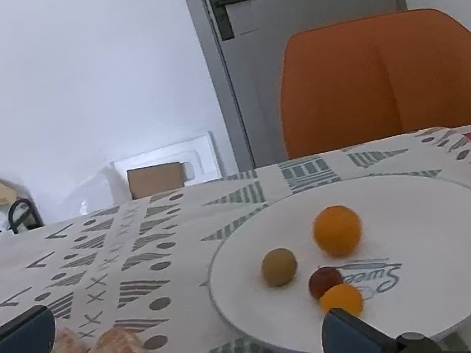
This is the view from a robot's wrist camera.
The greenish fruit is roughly 2.6cm across.
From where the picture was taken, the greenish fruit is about 29.1cm away.
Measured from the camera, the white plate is 26.8cm away.
